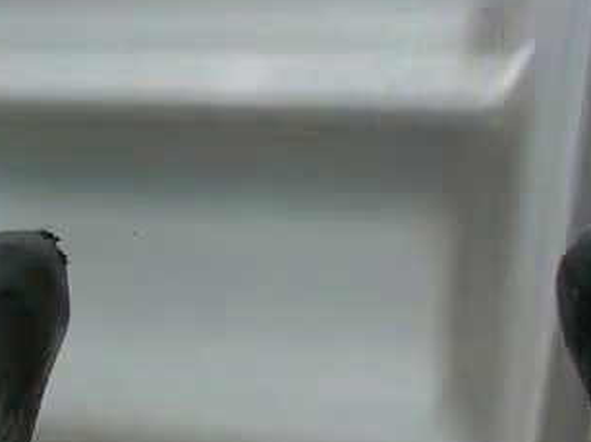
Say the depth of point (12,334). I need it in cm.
8.1 cm
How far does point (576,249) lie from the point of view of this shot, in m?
0.102 m
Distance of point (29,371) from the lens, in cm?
8.6 cm
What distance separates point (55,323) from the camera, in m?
0.097 m
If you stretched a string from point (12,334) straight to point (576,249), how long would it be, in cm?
6.9 cm
